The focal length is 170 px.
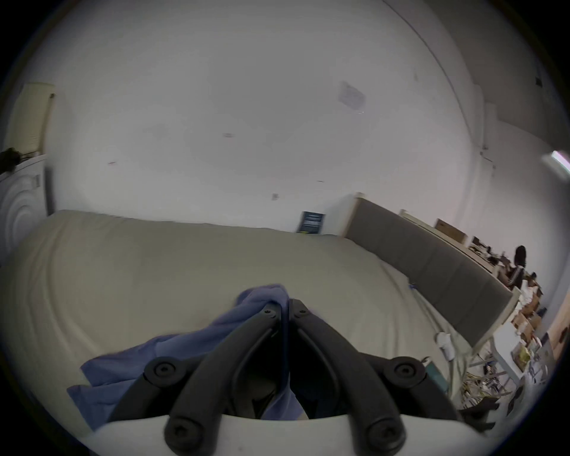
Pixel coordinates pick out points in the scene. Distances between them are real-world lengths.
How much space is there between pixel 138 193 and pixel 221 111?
23.78 inches

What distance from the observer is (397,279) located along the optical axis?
2.287 ft

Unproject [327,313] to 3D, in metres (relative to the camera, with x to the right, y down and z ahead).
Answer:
(0.131, 0.267, 0.477)

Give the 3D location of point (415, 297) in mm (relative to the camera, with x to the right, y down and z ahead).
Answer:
(605, 320, 591)

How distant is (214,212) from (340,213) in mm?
881

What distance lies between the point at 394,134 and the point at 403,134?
0.150 m

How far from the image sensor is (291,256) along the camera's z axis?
76.8cm

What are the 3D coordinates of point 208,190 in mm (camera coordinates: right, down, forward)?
(-403, -199, 814)

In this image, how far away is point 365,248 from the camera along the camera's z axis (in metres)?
0.998

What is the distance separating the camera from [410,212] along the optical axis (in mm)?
1666

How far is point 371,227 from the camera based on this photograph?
0.978 metres

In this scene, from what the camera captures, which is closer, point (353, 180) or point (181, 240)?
point (181, 240)

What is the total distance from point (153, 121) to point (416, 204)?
2.550m

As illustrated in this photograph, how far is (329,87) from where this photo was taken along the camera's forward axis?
78.9cm

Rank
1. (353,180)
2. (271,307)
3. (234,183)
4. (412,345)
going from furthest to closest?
(353,180), (234,183), (412,345), (271,307)

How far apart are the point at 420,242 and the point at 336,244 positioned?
1.637 ft

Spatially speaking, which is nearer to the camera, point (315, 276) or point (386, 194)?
point (315, 276)

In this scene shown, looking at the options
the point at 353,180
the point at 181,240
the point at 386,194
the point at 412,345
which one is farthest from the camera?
the point at 386,194

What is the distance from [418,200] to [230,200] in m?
2.119

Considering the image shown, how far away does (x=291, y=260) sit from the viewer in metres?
0.741

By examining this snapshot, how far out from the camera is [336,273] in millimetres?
710

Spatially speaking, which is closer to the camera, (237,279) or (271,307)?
(271,307)

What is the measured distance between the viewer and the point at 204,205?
836 mm
